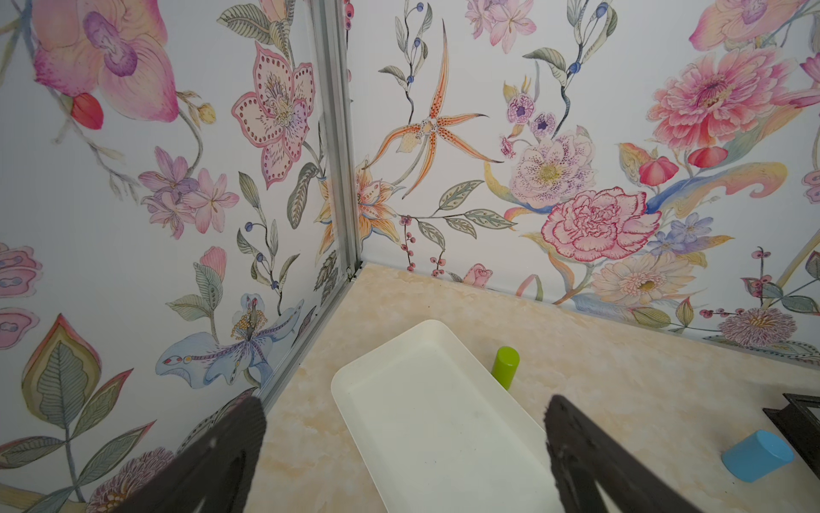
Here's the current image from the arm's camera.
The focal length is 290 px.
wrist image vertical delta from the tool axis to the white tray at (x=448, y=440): down: 27.0 cm
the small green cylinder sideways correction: right: 13.7 cm
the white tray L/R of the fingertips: right
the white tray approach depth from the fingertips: 15.5 cm
